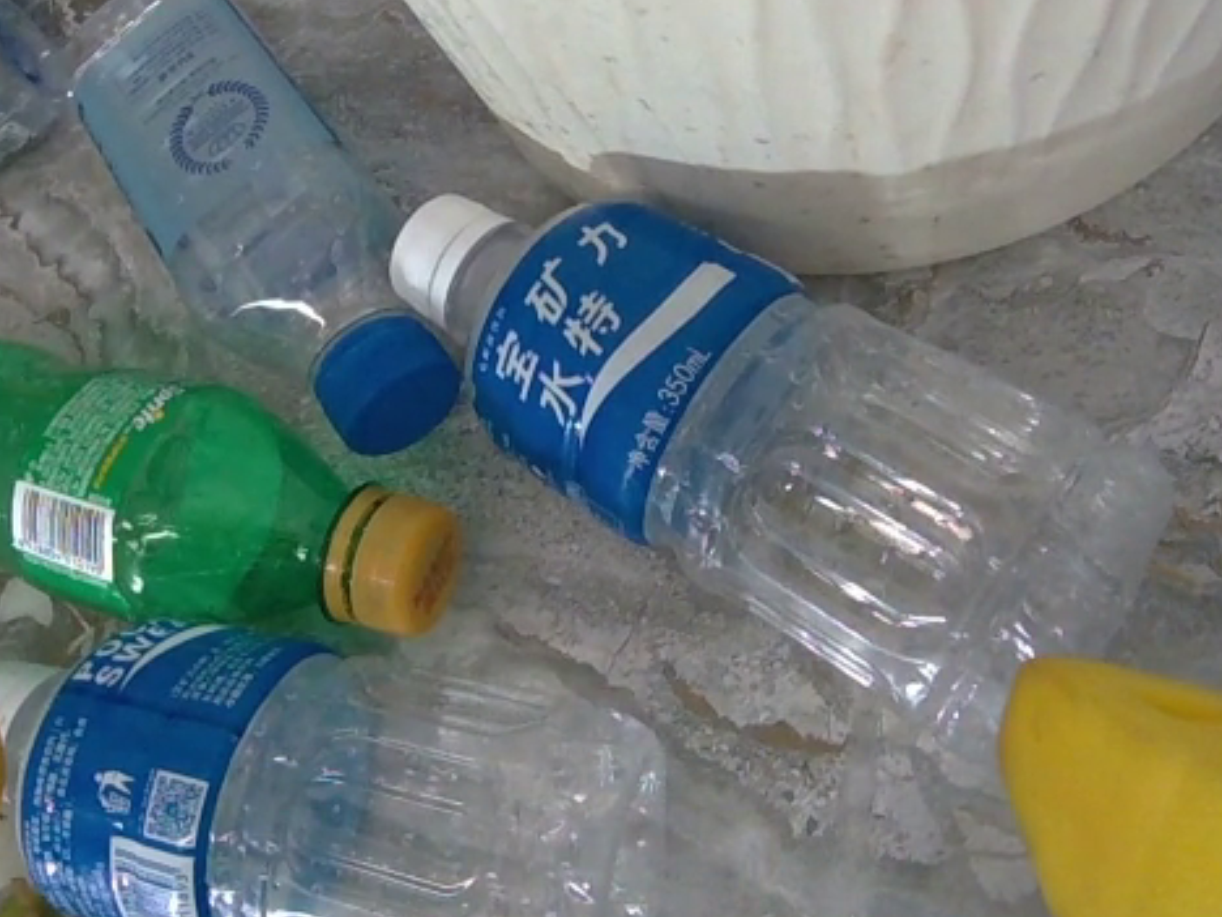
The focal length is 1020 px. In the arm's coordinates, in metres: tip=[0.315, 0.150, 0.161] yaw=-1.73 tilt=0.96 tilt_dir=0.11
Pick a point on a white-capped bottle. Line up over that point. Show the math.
White-capped bottle: pixel (750, 408)
Going straight down, the gripper lands at: (749, 783)
Error right in the image ≈ 0.018 m
Error up in the image ≈ 0.058 m
Image right, in the arm's axes = (cos(yaw), sin(yaw)) = (cos(-1.73), sin(-1.73)) = (-0.159, -0.987)
Image up, in the arm's axes = (-sin(yaw), cos(yaw)) = (0.987, -0.159)
Move = error right · image right + error up · image up = 0.018 · (-0.159, -0.987) + 0.058 · (0.987, -0.159) = (0.054, -0.027) m
New position = tip + move = (0.315, 0.150) + (0.054, -0.027) = (0.369, 0.123) m
Distance to move = √(0.054² + (-0.027)²) = 0.060 m
Already lined up (within 0.02 m)? 0.060 ≥ 0.02, so no
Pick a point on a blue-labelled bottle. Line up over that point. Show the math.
Blue-labelled bottle: pixel (176, 800)
Going straight down, the gripper lands at: (749, 783)
Error right in the image ≈ -0.094 m
Error up in the image ≈ -0.002 m
Image right, in the arm's axes = (cos(yaw), sin(yaw)) = (cos(-1.73), sin(-1.73)) = (-0.159, -0.987)
Image up, in the arm's axes = (-sin(yaw), cos(yaw)) = (0.987, -0.159)
Move = error right · image right + error up · image up = -0.094 · (-0.159, -0.987) + (-0.002) · (0.987, -0.159) = (0.013, 0.093) m
New position = tip + move = (0.315, 0.150) + (0.013, 0.093) = (0.328, 0.243) m
Distance to move = √(0.013² + 0.093²) = 0.094 m
Already lined up (within 0.02 m)? 0.094 ≥ 0.02, so no
